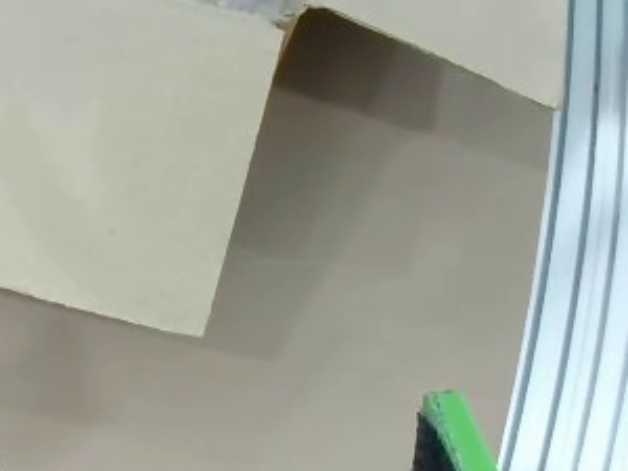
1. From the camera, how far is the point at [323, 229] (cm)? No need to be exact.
38 cm
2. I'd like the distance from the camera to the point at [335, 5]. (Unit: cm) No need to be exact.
29 cm
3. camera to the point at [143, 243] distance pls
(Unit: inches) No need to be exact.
12 in
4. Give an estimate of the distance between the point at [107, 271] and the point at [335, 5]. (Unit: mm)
139 mm
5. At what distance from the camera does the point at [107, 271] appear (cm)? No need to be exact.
29 cm
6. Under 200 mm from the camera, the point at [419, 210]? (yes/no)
no
